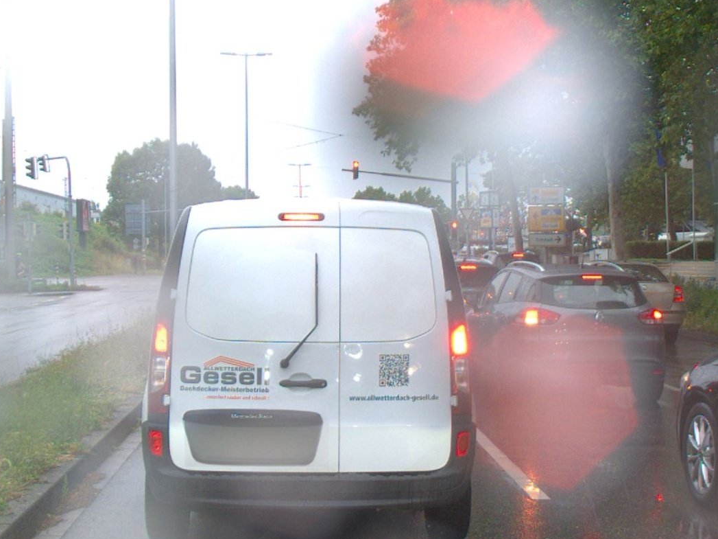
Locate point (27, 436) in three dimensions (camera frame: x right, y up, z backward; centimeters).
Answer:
(-225, -108, -747)

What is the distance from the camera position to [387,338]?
5.51 m

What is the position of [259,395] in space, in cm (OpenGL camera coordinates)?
(-49, -59, -543)

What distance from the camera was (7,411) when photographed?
8.51 m

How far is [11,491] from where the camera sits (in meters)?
6.23

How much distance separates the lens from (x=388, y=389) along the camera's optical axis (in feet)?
18.1

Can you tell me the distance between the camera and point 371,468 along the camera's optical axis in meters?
5.44

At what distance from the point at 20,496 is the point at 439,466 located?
2455 mm

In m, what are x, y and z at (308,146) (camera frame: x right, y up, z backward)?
(-0.25, 0.58, -5.50)

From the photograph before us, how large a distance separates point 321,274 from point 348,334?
0.31 meters

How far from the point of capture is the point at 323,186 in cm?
547

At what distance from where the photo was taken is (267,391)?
17.8 ft

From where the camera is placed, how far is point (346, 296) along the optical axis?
5.50 meters

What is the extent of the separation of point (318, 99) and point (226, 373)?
53.6 inches

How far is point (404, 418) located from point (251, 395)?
76 centimetres

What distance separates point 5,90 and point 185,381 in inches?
1951

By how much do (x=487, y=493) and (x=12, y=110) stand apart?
5004cm

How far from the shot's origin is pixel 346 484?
533cm

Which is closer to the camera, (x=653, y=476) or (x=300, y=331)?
(x=300, y=331)

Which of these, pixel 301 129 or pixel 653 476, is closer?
pixel 301 129
